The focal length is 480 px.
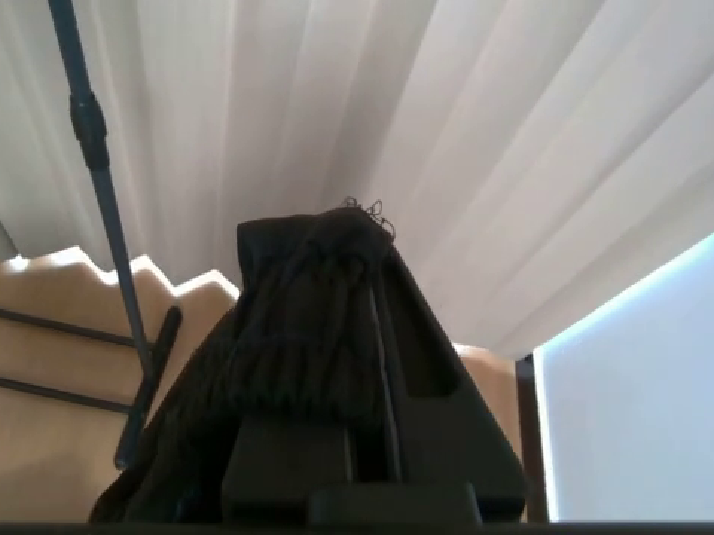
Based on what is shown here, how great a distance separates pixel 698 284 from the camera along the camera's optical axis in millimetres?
947

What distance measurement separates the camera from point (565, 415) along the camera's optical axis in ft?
4.00

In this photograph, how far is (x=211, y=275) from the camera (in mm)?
1331

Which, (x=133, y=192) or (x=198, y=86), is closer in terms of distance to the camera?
(x=198, y=86)

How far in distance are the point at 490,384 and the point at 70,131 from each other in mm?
1221

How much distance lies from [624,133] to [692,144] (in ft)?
0.34

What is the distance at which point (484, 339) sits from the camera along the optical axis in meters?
1.38

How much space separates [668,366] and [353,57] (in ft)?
2.65

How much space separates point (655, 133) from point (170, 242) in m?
0.97

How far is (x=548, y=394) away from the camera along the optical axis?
4.286 ft

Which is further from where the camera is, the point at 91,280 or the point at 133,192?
the point at 91,280

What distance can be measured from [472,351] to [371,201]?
2.235ft

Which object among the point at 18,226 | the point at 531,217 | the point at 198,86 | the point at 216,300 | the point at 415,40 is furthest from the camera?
the point at 216,300

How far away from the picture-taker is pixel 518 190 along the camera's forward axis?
2.933 ft

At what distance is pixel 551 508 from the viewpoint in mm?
1181

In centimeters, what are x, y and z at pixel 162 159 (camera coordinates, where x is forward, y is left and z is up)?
(90.8, 37.7, 21.0)

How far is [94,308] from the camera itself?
121.1 cm

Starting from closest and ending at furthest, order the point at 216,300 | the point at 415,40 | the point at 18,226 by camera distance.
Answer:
the point at 415,40, the point at 18,226, the point at 216,300

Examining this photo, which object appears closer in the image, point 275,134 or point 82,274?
point 275,134

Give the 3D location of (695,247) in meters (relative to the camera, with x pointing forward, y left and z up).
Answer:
(0.977, -0.634, 0.038)

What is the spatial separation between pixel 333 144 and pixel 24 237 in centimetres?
84.9

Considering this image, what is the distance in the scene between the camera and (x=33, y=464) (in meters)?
0.98

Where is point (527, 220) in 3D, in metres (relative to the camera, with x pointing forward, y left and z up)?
(0.956, -0.320, 0.089)
